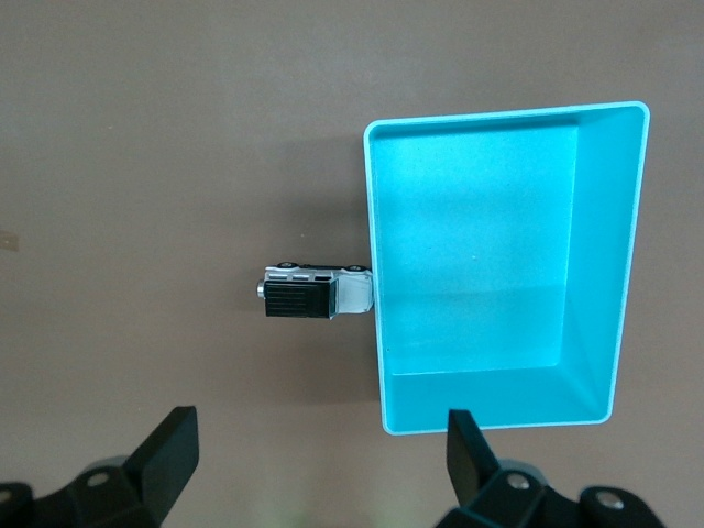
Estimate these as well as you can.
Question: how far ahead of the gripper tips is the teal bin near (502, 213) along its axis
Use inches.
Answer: Approx. 12.8 in.

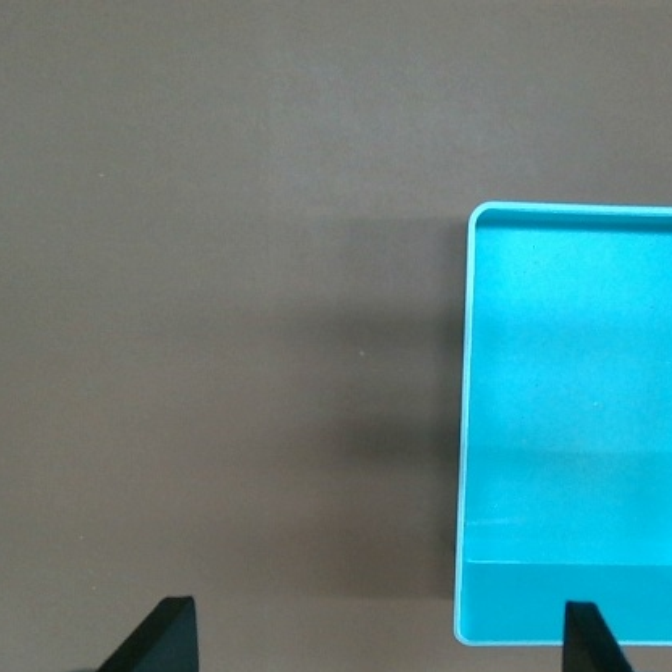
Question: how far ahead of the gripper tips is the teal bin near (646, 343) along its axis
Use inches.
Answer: Approx. 13.8 in.

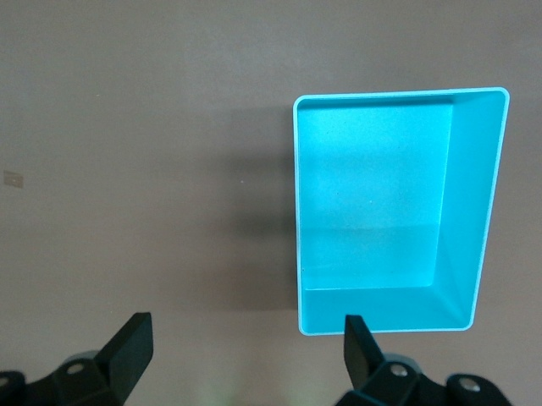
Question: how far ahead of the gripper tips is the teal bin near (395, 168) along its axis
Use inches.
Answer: Approx. 13.0 in.

